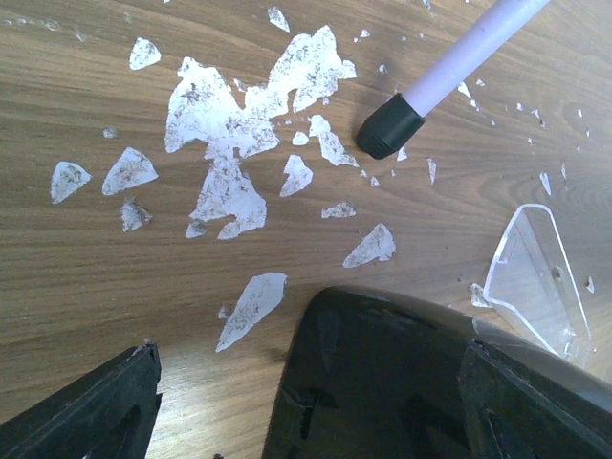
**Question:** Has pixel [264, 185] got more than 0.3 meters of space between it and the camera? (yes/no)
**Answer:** no

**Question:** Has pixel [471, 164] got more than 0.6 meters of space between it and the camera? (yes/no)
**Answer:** no

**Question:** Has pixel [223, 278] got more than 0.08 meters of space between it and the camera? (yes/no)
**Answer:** yes

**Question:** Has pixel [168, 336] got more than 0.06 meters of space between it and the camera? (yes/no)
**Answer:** yes

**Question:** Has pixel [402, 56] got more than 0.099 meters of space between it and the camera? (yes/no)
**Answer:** yes

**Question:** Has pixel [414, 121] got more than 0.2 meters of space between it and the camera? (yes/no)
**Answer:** no

